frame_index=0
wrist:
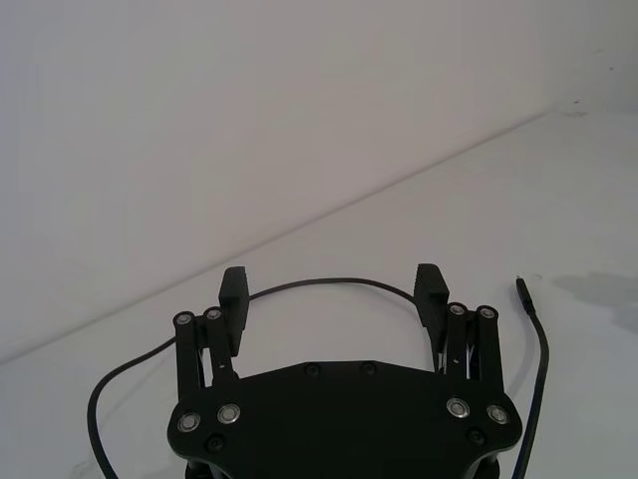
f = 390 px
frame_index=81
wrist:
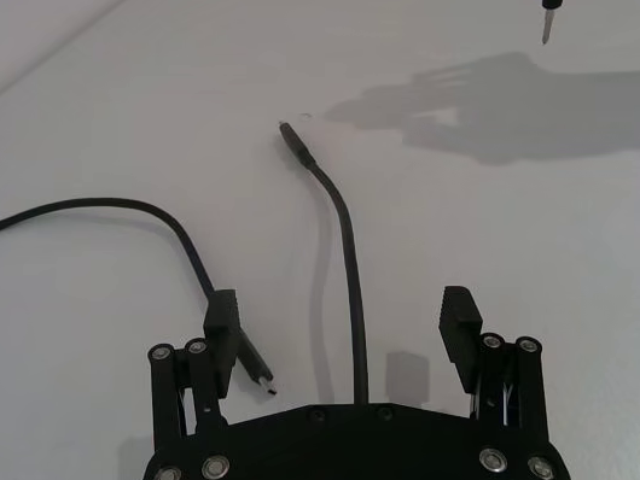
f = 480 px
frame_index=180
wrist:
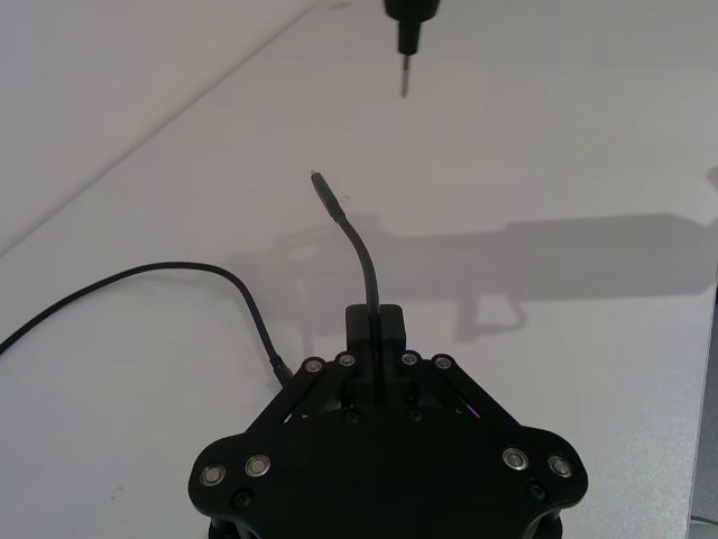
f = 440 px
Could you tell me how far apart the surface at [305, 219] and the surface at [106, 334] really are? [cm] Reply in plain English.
The estimated distance from the surface at [106, 334] to the surface at [305, 219] is 15.3cm.
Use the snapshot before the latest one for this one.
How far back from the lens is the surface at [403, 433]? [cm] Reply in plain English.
The camera sees the surface at [403, 433] at a depth of 10.3cm.
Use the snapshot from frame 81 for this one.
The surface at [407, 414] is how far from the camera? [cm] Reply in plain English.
The z-distance from the camera to the surface at [407, 414] is 10.9cm.
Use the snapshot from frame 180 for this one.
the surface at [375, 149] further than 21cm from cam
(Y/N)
Y
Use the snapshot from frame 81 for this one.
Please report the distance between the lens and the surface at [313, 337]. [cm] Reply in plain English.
The surface at [313, 337] lies at roughly 19.1cm from the camera.
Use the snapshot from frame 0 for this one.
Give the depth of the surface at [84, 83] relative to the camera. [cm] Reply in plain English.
The depth of the surface at [84, 83] is 33.3cm.
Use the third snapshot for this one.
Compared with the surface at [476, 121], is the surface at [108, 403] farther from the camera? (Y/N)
N
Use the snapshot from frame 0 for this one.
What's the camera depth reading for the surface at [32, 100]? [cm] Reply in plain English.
Looking through the camera, the surface at [32, 100] is about 32.1cm away.
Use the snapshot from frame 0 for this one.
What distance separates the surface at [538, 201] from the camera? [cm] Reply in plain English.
The surface at [538, 201] lies at roughly 42.9cm from the camera.
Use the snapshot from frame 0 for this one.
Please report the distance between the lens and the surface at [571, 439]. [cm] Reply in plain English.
The surface at [571, 439] sits 22.0cm from the camera.
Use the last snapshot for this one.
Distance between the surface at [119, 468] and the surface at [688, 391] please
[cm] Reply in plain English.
The distance from the surface at [119, 468] to the surface at [688, 391] is 28.6cm.
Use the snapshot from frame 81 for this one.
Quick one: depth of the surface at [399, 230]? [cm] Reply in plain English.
The surface at [399, 230] is at a depth of 22.2cm.
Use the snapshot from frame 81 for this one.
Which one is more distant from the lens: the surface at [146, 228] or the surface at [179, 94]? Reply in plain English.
Of the surface at [146, 228] and the surface at [179, 94], the more distant from the viewpoint is the surface at [179, 94].
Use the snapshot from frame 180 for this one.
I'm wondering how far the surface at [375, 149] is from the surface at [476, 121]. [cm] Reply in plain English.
The surface at [476, 121] and the surface at [375, 149] are 9.1cm apart.
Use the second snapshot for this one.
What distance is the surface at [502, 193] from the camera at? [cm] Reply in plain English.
The camera is separated from the surface at [502, 193] by 22.9cm.
